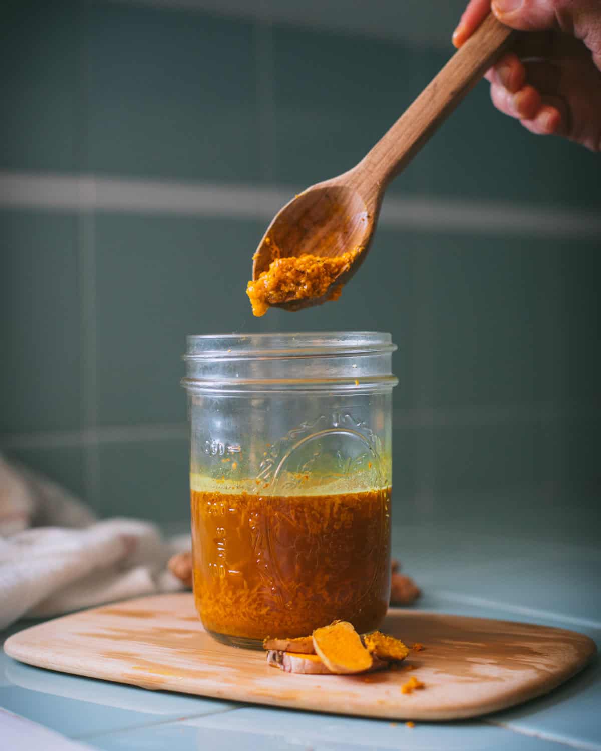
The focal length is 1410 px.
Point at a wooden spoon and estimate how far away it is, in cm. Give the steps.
Location: (367, 182)
Endpoints: (277, 306), (505, 27)
Span in the image = sqrt((505 - 277)^2 + (306 - 27)^2) = 360 px
Actual span: about 15.0 cm
Depth = focal length * actual span / span in the image = 1410 * 15.0 / 360 = 58.8 cm
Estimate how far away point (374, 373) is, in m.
0.581
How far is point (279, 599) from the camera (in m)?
0.557
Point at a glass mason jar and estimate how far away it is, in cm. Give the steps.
Location: (291, 480)
Endpoints: (286, 636), (293, 334)
Span in the image = sqrt((293 - 286)^2 + (636 - 334)^2) = 302 px
Actual span: about 12.1 cm
Depth = focal length * actual span / span in the image = 1410 * 12.1 / 302 = 56.5 cm
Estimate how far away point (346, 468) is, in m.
0.567
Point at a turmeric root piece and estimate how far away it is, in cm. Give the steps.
Location: (309, 663)
Endpoints: (267, 660), (387, 666)
Span in the image = sqrt((387 - 267)^2 + (666 - 660)^2) = 120 px
Actual span: about 4.5 cm
Depth = focal length * actual span / span in the image = 1410 * 4.5 / 120 = 52.9 cm
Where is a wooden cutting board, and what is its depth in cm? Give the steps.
Location: (243, 674)
Endpoints: (4, 647), (577, 670)
Span in the image = sqrt((577 - 4)^2 + (670 - 647)^2) = 573 px
Actual span: about 22.2 cm
Depth = focal length * actual span / span in the image = 1410 * 22.2 / 573 = 54.6 cm
